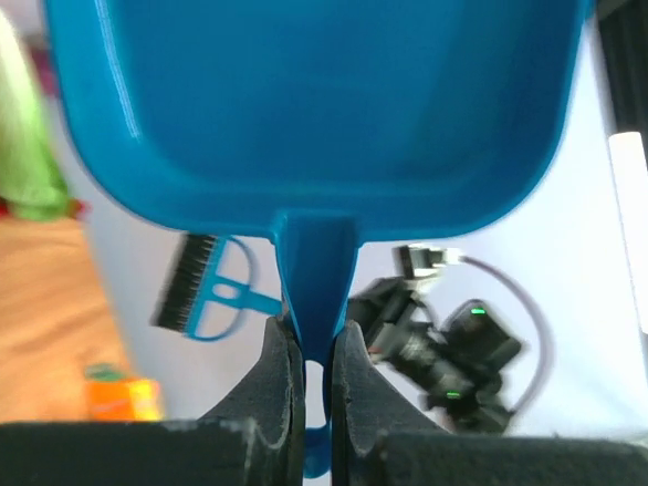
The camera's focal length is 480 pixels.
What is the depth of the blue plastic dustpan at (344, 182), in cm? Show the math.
Real span ~ 10.5 cm
Endpoints: (98, 182), (536, 182)
Span in the image = 536 - 98 = 438 px
Depth = focal length * real span / span in the image = 480 * 10.5 / 438 = 11.5 cm
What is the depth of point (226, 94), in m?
0.124
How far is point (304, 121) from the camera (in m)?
0.127
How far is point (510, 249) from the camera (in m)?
0.864
